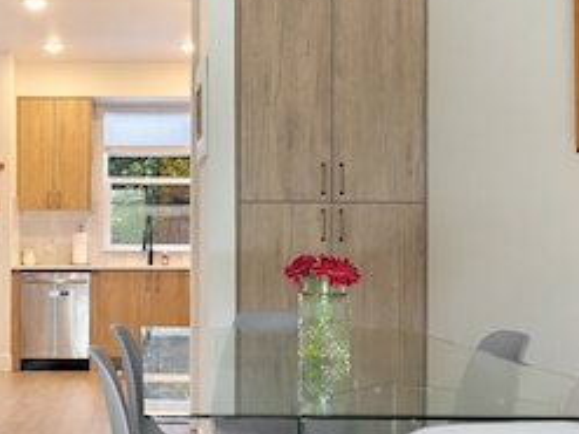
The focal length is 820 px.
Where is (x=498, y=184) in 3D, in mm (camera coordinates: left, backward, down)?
(-747, -3269, -118)

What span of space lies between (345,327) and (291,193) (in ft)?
5.46

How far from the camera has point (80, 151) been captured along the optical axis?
22.9 feet

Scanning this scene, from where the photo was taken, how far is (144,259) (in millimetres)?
7406

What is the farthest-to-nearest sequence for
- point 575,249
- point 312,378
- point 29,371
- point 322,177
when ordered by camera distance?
point 29,371 > point 322,177 > point 575,249 > point 312,378

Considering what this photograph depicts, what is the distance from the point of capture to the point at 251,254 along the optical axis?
383cm

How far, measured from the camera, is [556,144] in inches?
113

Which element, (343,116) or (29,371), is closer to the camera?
(343,116)

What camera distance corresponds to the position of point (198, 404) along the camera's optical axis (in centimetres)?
178

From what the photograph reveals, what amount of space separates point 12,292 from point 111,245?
1062mm

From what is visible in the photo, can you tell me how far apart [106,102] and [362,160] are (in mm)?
4004

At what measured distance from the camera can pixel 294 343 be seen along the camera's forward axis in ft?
8.78

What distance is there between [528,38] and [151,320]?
459 centimetres

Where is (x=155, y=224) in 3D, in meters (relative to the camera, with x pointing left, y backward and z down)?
(1.23, -7.46, 0.06)

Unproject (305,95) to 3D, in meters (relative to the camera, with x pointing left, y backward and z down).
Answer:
(-0.06, -3.90, -0.56)

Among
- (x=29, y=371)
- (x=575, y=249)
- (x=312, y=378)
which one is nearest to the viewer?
(x=312, y=378)

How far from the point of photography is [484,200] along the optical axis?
3.39m

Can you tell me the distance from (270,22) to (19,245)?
418 cm

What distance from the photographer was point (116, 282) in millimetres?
6855

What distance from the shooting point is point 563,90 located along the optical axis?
2831mm

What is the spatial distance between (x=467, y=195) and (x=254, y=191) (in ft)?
2.99

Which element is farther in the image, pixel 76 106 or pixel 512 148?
pixel 76 106

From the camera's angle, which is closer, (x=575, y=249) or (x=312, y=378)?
(x=312, y=378)
